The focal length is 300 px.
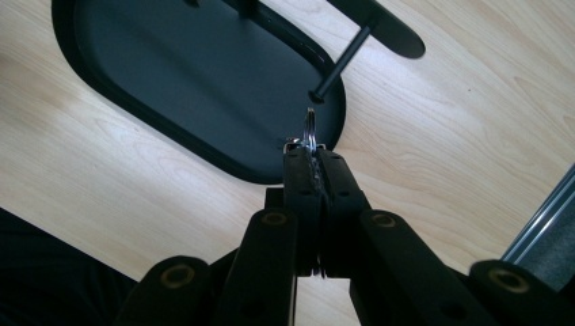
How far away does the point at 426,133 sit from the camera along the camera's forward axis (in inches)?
12.97

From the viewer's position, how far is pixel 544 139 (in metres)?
0.34

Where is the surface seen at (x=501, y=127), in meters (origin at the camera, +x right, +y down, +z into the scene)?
(0.243, -0.040, 0.332)

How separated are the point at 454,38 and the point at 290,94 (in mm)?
187

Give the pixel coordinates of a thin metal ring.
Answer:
(309, 133)

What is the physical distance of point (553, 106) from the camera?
1.085 feet

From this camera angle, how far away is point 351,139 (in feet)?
1.07

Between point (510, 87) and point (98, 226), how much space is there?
48.6 centimetres

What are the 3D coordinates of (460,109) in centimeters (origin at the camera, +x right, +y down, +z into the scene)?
(19.3, -5.9, 32.7)

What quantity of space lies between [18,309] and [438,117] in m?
0.57

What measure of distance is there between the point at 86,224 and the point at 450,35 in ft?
1.48

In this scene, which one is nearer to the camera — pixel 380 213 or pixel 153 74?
pixel 380 213

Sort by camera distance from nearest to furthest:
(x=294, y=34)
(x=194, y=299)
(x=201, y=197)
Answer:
(x=194, y=299) → (x=294, y=34) → (x=201, y=197)

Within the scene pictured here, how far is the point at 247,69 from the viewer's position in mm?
309

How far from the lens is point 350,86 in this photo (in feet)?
1.04

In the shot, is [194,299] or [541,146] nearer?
[194,299]

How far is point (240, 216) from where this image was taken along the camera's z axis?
334mm

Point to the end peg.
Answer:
[339, 64]

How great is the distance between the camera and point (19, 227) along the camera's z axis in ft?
1.21
